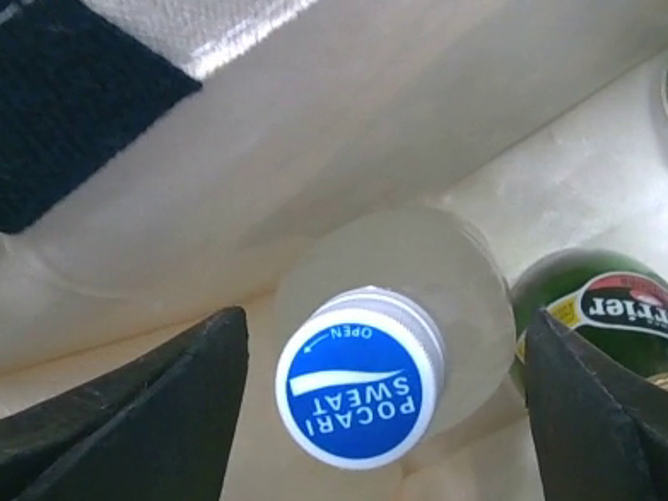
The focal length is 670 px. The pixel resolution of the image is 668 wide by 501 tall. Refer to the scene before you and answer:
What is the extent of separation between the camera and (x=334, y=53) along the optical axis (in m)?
0.111

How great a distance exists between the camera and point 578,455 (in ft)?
0.315

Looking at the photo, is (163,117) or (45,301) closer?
(163,117)

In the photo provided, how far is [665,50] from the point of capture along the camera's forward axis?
0.286m

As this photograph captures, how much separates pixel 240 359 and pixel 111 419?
0.189 ft

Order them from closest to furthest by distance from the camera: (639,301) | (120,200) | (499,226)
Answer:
(120,200)
(639,301)
(499,226)

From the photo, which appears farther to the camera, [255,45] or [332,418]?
[332,418]

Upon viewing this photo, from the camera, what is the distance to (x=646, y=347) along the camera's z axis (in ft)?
0.543

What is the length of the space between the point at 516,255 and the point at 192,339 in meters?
0.216

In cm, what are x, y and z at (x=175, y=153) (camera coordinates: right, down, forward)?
(-2.5, -1.6, 11.0)

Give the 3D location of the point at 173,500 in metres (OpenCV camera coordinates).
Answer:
(-0.025, 0.039, 0.109)

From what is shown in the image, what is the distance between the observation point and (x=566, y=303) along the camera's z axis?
20.2 cm

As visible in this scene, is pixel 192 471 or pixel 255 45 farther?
pixel 192 471

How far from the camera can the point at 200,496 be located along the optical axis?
0.399ft

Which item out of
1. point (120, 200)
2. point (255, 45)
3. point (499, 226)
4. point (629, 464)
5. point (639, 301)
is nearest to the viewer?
point (629, 464)

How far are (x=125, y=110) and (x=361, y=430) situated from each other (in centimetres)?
6.6

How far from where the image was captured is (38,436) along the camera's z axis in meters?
0.083

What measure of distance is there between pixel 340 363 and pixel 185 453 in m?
0.030

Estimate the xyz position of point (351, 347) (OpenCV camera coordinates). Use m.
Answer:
(0.003, 0.017, 0.118)

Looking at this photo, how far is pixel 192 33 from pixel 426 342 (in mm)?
63

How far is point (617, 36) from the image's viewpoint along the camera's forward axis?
8.75 inches

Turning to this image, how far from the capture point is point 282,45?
9.8cm

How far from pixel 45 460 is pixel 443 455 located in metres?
0.269
